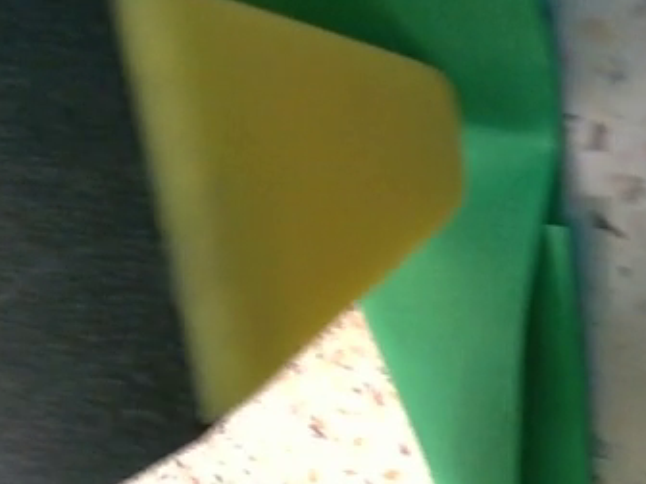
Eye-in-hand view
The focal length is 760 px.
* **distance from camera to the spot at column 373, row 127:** 7.1 cm
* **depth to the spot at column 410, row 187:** 7.6 cm
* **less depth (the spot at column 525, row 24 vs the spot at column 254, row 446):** the spot at column 525, row 24
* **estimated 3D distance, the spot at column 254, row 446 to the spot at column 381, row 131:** 9.8 cm
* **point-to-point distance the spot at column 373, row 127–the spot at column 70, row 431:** 3.8 cm
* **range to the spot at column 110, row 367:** 5.9 cm
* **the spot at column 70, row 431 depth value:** 5.9 cm
